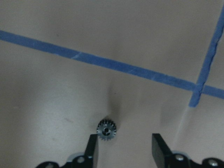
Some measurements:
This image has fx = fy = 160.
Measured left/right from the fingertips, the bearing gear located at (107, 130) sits 18 mm to the left.
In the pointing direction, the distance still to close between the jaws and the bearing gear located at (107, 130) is 32 mm.
